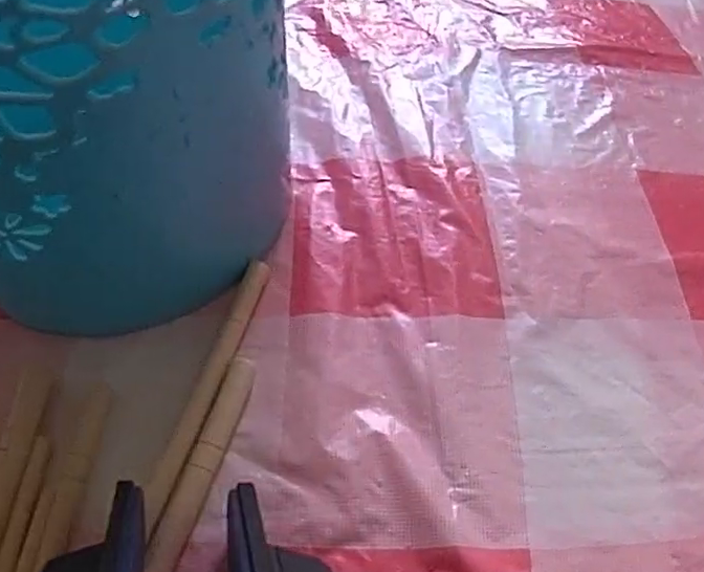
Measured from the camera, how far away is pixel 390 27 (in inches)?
9.32

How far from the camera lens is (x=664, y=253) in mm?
170

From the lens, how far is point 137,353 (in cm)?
15.0

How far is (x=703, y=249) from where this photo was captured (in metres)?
0.171

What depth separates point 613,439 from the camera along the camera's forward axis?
0.447 ft

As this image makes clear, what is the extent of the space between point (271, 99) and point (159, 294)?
0.052 m

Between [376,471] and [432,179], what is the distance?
3.51 inches

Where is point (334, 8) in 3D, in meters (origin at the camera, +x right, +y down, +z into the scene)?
(-0.002, -0.112, 0.246)

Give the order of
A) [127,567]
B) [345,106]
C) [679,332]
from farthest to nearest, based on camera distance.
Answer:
[345,106] → [679,332] → [127,567]

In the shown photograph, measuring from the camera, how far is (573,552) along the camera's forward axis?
0.394ft

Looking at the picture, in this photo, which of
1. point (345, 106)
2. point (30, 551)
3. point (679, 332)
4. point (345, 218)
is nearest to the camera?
point (30, 551)

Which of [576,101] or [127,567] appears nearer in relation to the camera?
[127,567]

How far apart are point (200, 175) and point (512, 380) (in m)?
0.083

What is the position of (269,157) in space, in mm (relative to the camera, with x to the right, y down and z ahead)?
(-18, -30, 149)

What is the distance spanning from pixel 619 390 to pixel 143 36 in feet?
0.413

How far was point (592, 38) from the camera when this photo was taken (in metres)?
0.237

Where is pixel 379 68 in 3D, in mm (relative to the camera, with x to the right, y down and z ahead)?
(13, -76, 220)

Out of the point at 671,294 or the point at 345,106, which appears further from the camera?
the point at 345,106

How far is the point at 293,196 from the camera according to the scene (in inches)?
7.13

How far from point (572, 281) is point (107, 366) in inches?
4.75

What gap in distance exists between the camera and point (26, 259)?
124mm

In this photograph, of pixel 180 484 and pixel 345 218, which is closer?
pixel 180 484

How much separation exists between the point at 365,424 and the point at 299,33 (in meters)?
0.160
